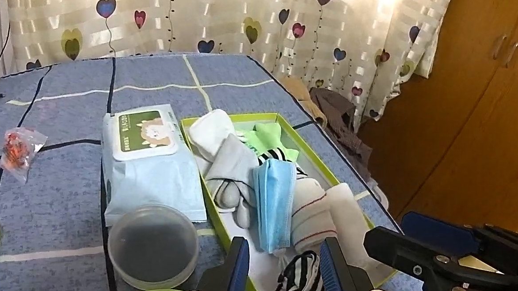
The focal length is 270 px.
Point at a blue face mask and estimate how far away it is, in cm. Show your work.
Pixel: (275, 177)
Opposite edges: (274, 159), (274, 252)
Apparent size = 252 − 159 = 93 px
True size ≈ 8.6 cm
Distance = focal length × true size ÷ apparent size = 270 × 8.6 ÷ 93 = 25.0 cm
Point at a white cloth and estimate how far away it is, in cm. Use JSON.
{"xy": [211, 130], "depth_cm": 31.1}
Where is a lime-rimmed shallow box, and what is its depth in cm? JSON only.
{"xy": [262, 263], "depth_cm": 24.7}
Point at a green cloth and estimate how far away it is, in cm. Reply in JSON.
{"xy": [265, 137], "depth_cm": 37.5}
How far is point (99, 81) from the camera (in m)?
0.402
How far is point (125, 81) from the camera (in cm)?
42.0
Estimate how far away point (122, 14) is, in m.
0.450
